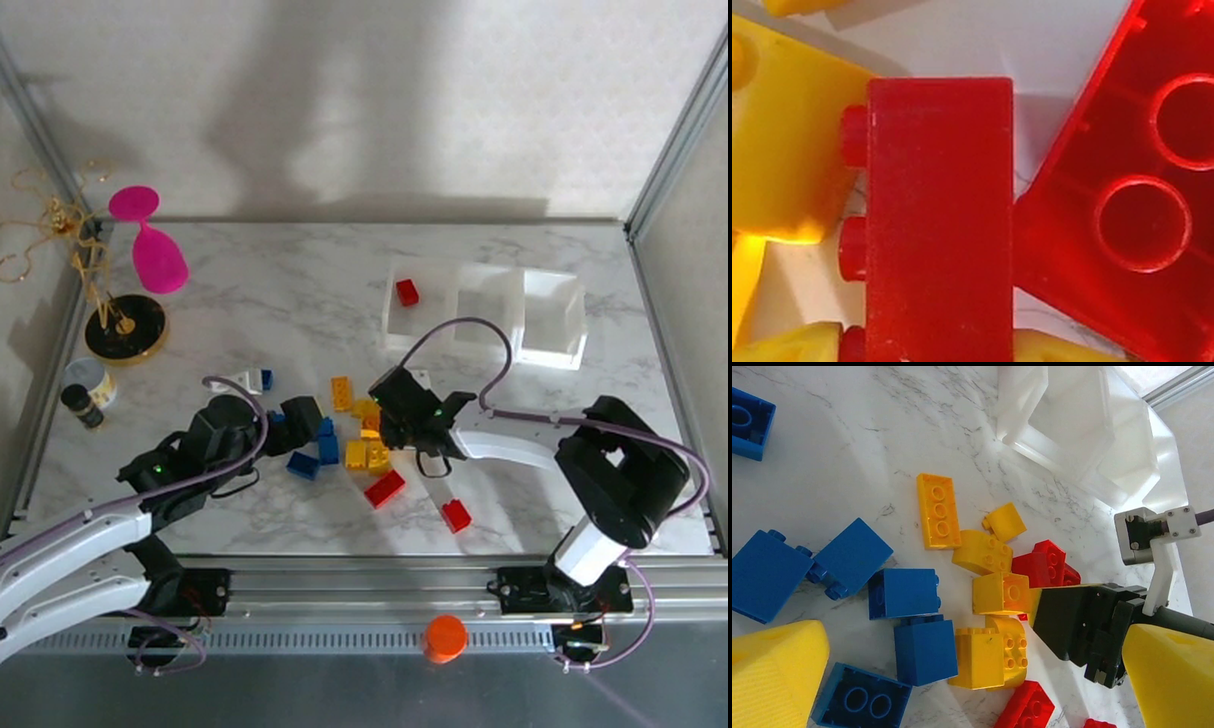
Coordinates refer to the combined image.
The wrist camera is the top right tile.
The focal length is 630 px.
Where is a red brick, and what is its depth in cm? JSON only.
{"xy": [936, 241], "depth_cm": 7.8}
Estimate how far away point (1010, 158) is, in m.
0.078
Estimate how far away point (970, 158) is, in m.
0.078
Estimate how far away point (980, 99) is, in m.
0.079
